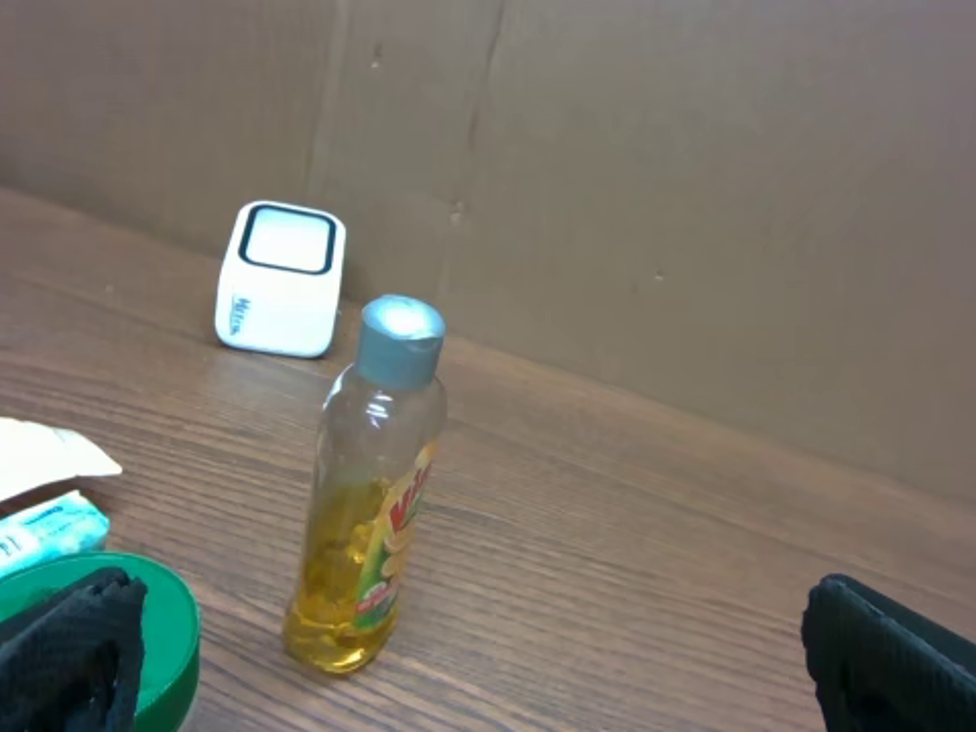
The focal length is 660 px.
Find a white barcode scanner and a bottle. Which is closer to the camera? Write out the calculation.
White barcode scanner: at (281, 271), depth ≈ 51.2 cm
Bottle: at (385, 405), depth ≈ 23.9 cm
Depths: 23.9 < 51.2
Closer to the camera: bottle
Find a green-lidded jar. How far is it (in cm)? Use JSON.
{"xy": [167, 678], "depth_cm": 18.0}
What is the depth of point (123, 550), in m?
0.317
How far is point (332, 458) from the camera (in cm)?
24.2
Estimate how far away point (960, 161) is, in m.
0.509
